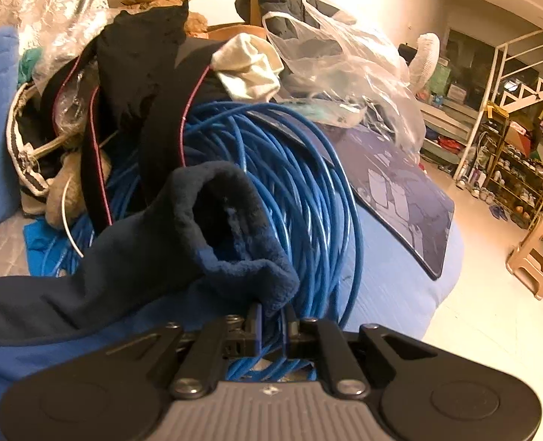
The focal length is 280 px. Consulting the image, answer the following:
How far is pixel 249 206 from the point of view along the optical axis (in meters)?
0.145

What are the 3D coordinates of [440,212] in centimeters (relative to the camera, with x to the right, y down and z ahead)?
(21.8, -1.3, 31.8)

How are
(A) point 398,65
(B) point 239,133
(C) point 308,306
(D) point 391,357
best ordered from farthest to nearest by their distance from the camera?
(A) point 398,65, (B) point 239,133, (C) point 308,306, (D) point 391,357

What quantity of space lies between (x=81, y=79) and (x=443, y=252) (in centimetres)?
51.1

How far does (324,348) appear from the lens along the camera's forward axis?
2.88 inches

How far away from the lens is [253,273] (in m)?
0.125

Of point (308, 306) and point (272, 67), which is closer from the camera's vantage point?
point (308, 306)

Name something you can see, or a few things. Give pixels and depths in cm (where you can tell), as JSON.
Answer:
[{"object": "white cloth", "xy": [248, 68], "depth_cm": 28.8}, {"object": "flat dark board", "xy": [401, 184], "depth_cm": 31.2}, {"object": "plastic bag", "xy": [349, 72], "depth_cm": 45.5}, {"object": "cable coil", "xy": [289, 166]}]

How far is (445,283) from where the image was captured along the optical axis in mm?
282

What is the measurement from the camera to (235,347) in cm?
8.7

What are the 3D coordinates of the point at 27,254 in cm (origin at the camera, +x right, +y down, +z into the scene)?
(-31.5, 3.8, 26.0)

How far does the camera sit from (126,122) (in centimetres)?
26.0

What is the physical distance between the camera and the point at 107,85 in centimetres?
26.5

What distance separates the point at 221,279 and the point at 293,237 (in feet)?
0.314

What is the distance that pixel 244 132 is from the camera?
23.1cm

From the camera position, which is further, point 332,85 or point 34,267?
point 332,85

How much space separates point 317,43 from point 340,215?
453 mm

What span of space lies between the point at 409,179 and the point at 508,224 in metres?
2.485
